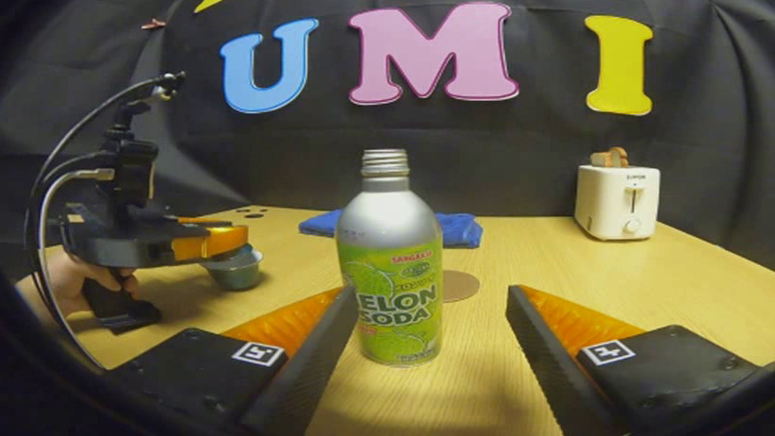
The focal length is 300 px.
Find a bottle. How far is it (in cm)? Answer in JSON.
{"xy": [389, 229], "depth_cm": 17.1}
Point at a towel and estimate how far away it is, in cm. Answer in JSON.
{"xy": [461, 229], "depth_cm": 51.4}
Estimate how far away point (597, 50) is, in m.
0.552
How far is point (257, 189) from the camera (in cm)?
75.1
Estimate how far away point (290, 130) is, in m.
0.698
